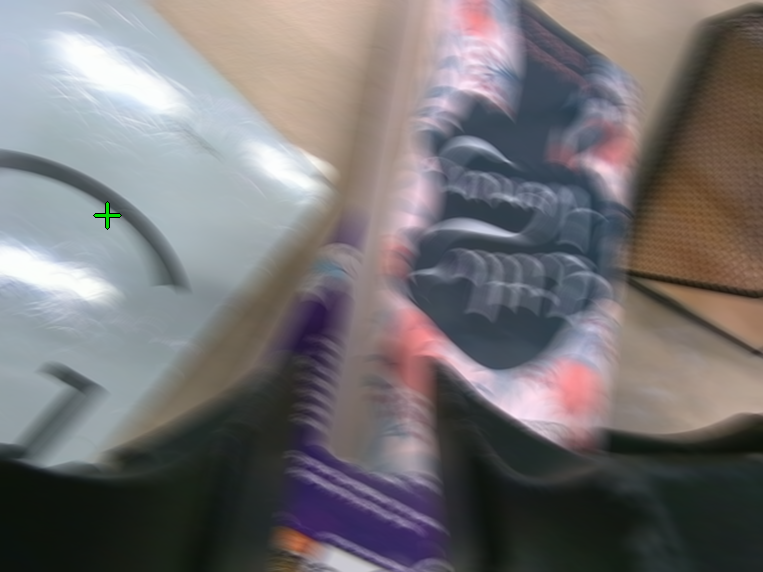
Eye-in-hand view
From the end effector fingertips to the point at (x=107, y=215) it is 105 millimeters.
